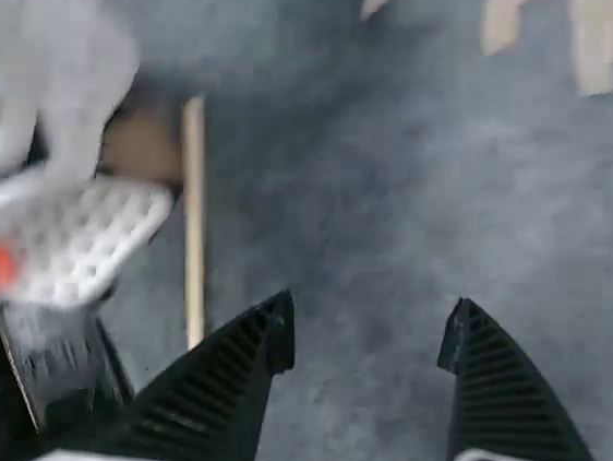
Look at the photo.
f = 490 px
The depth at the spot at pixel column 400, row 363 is 212 millimetres.
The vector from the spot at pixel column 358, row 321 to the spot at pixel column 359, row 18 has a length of 129 millimetres.
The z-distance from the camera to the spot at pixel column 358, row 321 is 211 millimetres.
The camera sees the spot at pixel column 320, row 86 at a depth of 209 millimetres.
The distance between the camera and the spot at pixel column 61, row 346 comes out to 206 millimetres.
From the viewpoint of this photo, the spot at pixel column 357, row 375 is 212 millimetres away.
